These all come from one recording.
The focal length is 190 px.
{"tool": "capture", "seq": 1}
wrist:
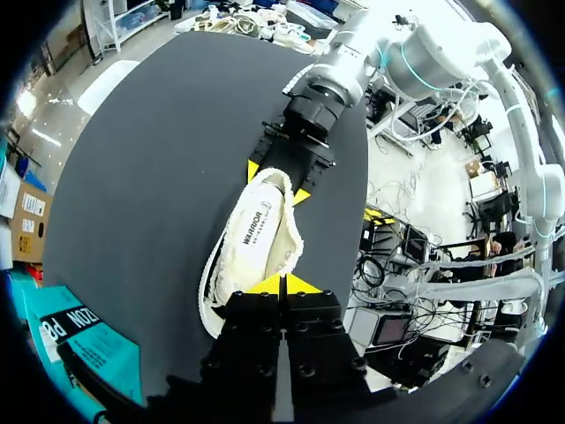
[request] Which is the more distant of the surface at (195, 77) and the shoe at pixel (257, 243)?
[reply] The surface at (195, 77) is deeper.
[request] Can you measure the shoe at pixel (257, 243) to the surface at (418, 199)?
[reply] I'd say 193.5 cm.
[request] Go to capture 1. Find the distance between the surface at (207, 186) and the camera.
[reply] Looks like 28.2 cm.
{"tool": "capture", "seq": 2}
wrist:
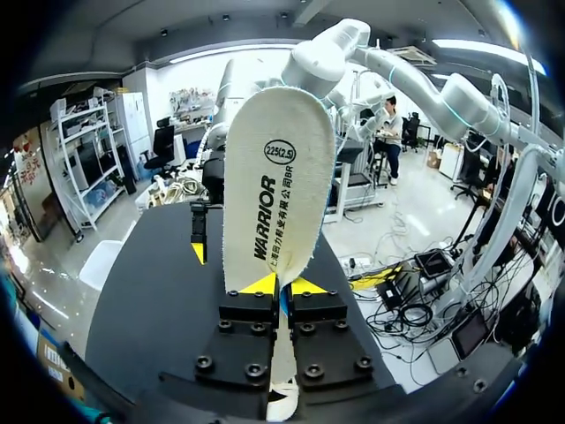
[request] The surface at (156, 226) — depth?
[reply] Close to 57.0 cm.
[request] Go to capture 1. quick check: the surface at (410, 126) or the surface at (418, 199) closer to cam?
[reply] The surface at (410, 126) is in front.
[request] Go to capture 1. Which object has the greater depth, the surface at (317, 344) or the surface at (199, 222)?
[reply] The surface at (199, 222) is farther.
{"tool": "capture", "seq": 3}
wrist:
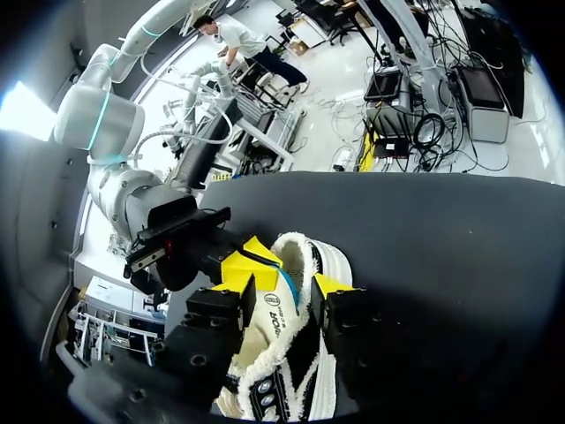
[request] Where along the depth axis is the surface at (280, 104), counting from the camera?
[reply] Looks like 196.2 cm.
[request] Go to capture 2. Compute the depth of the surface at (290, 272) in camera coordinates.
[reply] Looks like 10.9 cm.
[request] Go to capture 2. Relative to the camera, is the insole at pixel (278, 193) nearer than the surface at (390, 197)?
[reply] yes
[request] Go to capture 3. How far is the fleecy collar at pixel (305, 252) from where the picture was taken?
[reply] Somewhere near 14.2 cm.
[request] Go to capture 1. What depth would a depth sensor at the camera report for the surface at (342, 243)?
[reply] Its depth is about 32.4 cm.
